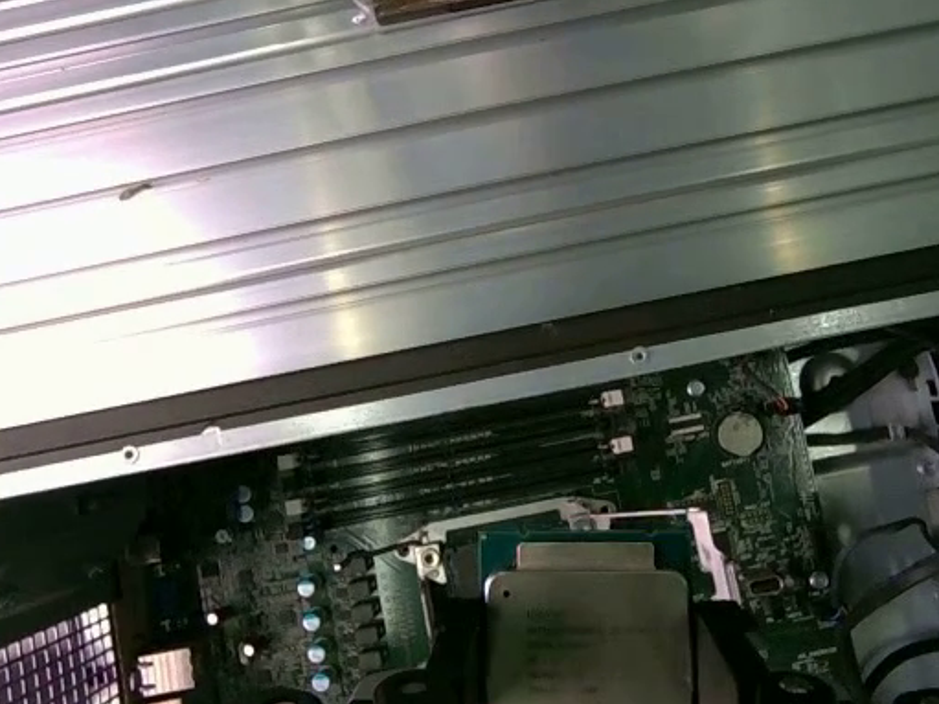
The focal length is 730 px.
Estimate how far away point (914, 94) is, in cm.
37.7
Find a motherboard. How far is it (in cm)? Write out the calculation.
Pixel: (291, 561)
Opposite edges: (140, 565), (818, 511)
Size in pixels = sqrt((818 - 140)**2 + (565 - 511)**2) = 680 px
Actual size ~ 30.4 cm
Distance from the camera = focal length * actual size / size in pixels = 730 * 30.4 / 680 = 32.6 cm
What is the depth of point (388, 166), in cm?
38.4
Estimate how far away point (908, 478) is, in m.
0.343
